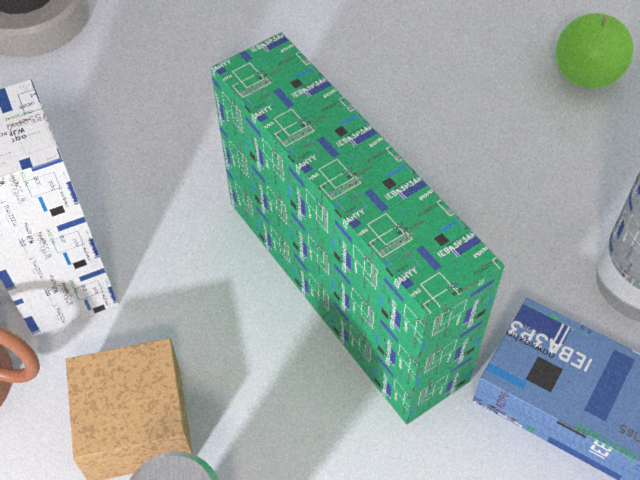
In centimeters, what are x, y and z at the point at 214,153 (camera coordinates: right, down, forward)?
(-9.1, -7.4, 79.1)

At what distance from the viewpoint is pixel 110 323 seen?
70.1cm

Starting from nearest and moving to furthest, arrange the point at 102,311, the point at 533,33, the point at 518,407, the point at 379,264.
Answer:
1. the point at 379,264
2. the point at 518,407
3. the point at 102,311
4. the point at 533,33

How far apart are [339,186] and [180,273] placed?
207 mm

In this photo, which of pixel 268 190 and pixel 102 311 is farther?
pixel 102 311

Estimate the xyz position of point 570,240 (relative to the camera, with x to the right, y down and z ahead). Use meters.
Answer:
(0.201, 0.000, 0.739)

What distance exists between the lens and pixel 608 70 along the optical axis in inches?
31.02

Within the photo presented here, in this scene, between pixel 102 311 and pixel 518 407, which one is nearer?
pixel 518 407

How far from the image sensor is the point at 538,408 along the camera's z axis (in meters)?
0.618

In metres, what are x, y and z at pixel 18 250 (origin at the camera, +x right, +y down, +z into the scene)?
(-0.199, 0.007, 0.608)

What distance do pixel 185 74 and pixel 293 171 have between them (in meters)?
0.296

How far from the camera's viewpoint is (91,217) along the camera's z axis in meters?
0.755

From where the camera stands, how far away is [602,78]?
0.794 meters

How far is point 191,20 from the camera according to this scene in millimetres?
882

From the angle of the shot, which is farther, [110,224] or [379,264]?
[110,224]

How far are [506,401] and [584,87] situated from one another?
1.057 feet

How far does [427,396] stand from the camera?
633 millimetres

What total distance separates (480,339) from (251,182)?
0.665 feet

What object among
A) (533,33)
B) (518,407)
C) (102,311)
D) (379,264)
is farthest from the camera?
(533,33)

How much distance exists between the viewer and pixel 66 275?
651 millimetres

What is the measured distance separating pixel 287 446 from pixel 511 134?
1.116 ft

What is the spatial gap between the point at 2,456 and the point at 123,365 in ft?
0.363

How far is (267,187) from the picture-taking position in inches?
25.68
